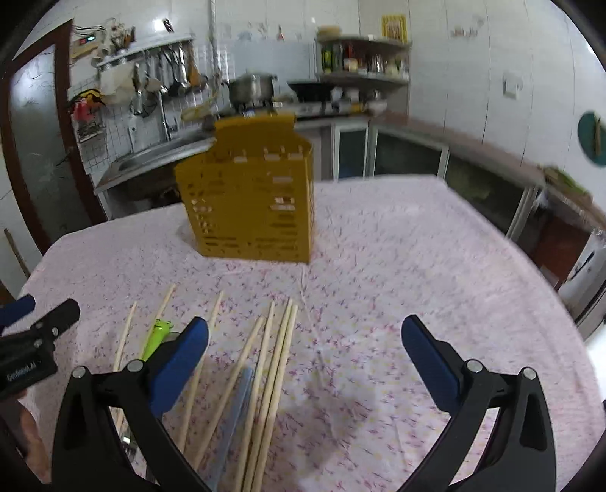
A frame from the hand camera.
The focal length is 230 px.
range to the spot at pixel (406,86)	54.4 inches.
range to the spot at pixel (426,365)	3.0 inches.
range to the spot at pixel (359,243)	12.1 inches.
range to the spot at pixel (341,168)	53.5 inches.
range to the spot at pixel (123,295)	9.6 inches.
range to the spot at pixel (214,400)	6.2 inches.
